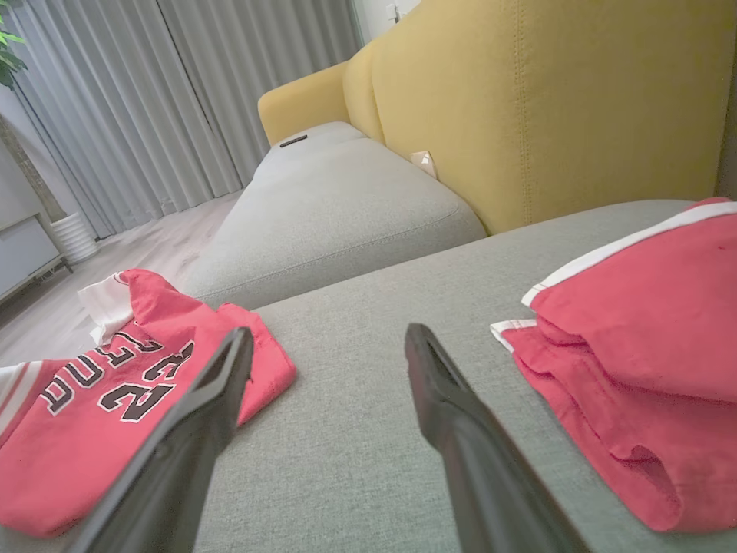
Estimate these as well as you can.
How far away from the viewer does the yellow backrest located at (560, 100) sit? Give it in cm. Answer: Close to 51.1 cm.
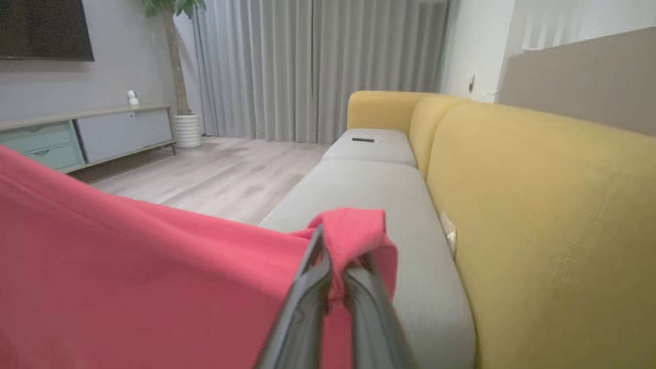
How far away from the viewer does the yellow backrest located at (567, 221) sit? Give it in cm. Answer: Close to 36.0 cm.
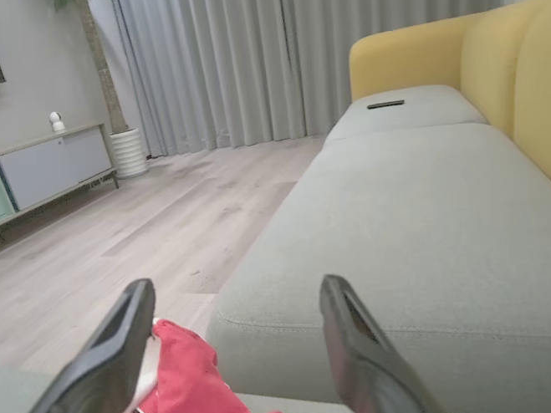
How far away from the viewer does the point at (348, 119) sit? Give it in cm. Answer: Close to 187.2 cm.
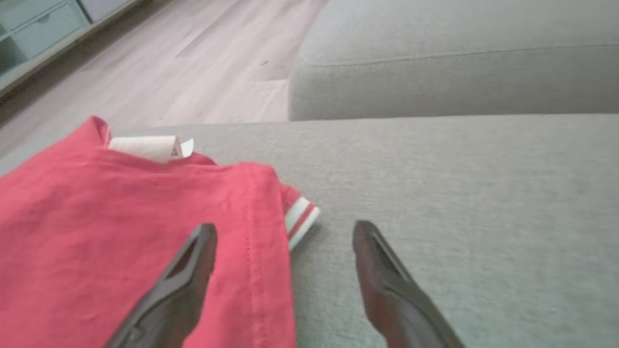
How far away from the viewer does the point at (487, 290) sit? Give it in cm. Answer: Close to 14.5 cm.
